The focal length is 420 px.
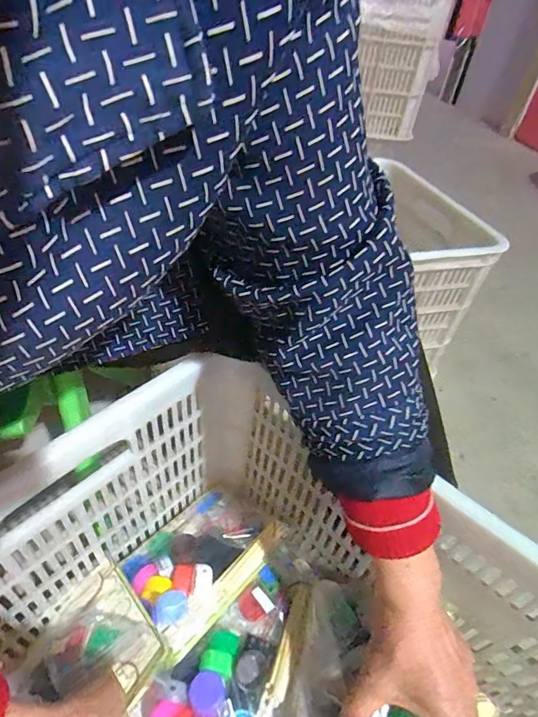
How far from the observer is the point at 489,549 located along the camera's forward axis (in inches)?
12.97

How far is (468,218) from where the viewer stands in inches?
29.53

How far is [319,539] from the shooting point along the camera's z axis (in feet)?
1.655

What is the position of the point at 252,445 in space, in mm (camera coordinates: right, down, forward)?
(-21, 108, 517)

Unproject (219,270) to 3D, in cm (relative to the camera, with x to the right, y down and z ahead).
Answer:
(-3.4, -6.0, 28.4)

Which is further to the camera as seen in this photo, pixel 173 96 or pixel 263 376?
pixel 263 376

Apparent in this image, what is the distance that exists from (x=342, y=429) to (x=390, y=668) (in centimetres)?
18.7

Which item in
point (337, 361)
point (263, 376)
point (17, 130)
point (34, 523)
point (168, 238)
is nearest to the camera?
point (17, 130)

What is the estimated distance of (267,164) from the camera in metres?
0.209

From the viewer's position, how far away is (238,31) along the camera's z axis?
0.140 metres

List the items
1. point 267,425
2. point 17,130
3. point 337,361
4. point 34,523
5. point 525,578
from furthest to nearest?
point 267,425
point 34,523
point 525,578
point 337,361
point 17,130

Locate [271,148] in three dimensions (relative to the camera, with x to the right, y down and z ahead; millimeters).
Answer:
(1, -102, 203)

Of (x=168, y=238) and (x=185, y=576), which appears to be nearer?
(x=168, y=238)

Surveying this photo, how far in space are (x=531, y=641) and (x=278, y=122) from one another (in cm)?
43.9

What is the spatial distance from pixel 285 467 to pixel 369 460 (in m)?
0.214

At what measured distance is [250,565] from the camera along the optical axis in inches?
18.61

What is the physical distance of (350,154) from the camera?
217mm

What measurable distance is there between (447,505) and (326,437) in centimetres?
12.8

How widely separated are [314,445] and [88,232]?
21.5 cm

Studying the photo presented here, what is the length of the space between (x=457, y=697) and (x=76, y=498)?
1.131ft

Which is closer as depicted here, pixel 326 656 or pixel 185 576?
pixel 326 656

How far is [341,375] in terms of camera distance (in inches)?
11.09

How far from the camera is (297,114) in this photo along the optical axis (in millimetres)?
194
